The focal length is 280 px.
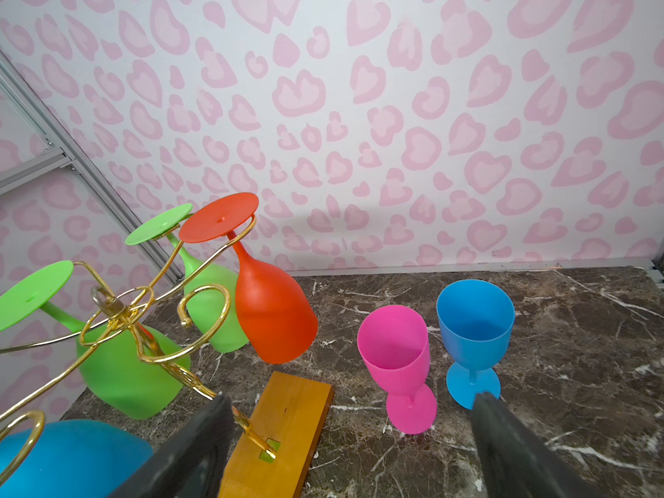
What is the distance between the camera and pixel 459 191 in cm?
50.7

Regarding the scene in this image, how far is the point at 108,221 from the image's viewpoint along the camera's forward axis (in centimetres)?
78.6

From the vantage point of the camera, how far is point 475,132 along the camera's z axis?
440 mm

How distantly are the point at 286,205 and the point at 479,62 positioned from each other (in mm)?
436

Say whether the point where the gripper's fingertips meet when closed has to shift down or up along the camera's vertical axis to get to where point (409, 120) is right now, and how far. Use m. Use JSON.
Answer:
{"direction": "up", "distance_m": 0.253}

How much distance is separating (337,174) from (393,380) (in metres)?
0.382

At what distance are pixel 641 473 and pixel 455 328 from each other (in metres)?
0.236

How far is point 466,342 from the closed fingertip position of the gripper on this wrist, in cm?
24.2

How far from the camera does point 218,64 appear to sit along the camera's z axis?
504 mm

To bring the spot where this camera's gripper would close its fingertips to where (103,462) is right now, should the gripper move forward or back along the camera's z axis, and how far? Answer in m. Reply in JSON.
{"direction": "forward", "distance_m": 0.146}

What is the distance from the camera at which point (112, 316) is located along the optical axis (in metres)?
0.234

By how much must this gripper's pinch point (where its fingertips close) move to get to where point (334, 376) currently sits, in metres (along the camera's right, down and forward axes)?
(0.000, 0.159, 0.394)

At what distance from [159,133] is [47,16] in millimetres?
230

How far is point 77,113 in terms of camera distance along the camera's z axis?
2.133ft

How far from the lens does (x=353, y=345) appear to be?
52.1cm

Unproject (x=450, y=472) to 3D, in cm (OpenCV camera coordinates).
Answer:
(15.1, 26.4, 34.1)

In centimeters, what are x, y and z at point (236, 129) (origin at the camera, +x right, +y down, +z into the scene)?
(-18.7, -22.2, 56.8)

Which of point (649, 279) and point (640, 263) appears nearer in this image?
point (649, 279)

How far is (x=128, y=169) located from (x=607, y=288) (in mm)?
1027

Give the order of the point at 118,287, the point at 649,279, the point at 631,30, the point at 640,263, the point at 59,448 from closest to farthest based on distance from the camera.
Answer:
the point at 59,448
the point at 631,30
the point at 649,279
the point at 640,263
the point at 118,287

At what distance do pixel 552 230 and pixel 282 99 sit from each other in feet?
1.798

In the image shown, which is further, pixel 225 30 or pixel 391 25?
pixel 225 30

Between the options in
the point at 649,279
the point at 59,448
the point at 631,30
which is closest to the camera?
the point at 59,448

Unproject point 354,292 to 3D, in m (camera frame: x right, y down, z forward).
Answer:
(0.052, 0.091, 0.617)

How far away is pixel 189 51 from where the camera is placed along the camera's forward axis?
50.4cm

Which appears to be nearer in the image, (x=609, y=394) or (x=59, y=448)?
(x=59, y=448)

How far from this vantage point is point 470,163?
47.2 centimetres
